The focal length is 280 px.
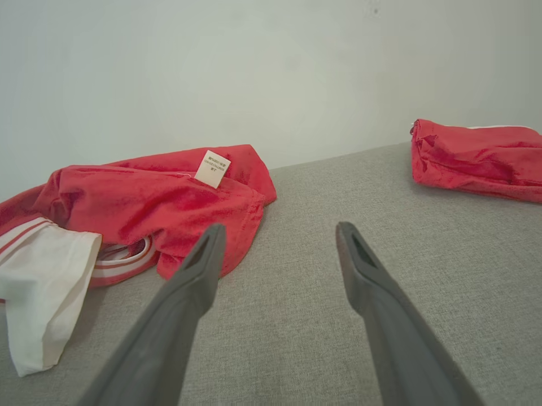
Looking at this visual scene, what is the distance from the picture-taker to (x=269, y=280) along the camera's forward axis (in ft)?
0.763

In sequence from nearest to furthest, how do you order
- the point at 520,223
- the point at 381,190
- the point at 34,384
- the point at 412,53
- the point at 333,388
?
the point at 333,388, the point at 34,384, the point at 520,223, the point at 381,190, the point at 412,53

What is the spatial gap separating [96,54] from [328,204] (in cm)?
52.3

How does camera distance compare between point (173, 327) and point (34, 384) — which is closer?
point (173, 327)

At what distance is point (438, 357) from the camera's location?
57 mm

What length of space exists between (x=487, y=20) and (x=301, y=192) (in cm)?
52.0

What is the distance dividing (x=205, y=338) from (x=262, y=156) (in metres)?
0.467

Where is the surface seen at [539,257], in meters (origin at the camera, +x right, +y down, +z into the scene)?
(0.210, 0.042, 0.194)

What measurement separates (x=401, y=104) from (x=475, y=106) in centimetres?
16.3

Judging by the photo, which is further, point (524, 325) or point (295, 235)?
point (295, 235)

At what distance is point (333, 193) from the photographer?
334 millimetres

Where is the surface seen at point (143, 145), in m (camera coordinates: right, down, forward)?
(-0.267, -0.120, 0.611)

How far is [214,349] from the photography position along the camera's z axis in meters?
0.190

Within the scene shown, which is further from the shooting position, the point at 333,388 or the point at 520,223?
the point at 520,223

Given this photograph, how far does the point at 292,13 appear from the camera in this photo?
1.674 ft

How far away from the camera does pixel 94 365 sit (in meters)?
0.199

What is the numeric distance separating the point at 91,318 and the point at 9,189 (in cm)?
61.7

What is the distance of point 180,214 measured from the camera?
0.256 m

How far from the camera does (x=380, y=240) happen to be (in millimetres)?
245

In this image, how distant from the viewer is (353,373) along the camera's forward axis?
15.7 cm

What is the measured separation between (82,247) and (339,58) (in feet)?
1.706

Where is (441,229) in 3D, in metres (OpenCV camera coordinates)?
(0.158, 0.024, 0.242)

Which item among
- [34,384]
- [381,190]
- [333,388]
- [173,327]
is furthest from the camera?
[381,190]
